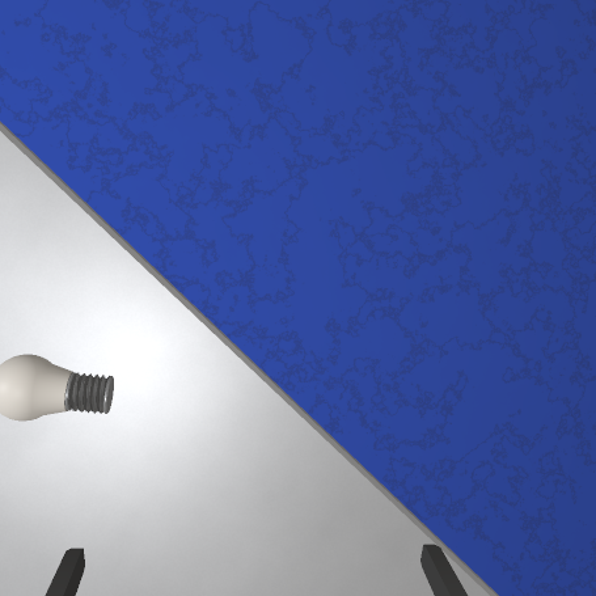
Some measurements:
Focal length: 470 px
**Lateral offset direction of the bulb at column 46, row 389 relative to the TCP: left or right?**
Left

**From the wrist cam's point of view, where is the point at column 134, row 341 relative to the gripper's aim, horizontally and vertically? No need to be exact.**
Left 0.04 meters; up 0.04 meters

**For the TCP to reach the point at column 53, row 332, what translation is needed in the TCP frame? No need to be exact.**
Left 0.07 meters; up 0.05 meters; forward 0.06 meters

